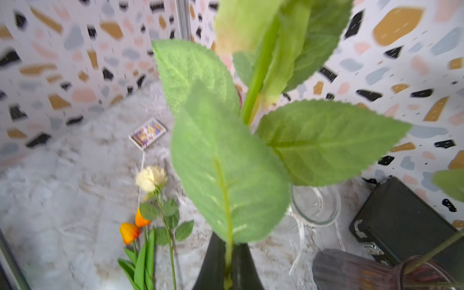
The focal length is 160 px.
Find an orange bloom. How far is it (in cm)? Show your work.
Pixel: (129, 231)
Edge pixels: (125, 223), (134, 240)
Apparent span = sqrt((134 - 125)**2 + (240 - 223)**2) = 19 px
Physical span ~ 4.1 cm
Distance = focal length * physical span / apparent span = 160 * 4.1 / 19 = 34.5 cm
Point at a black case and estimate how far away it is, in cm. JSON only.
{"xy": [398, 228], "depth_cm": 39.3}
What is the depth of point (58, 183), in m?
0.416
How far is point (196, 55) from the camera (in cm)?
6.9
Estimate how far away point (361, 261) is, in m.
0.318
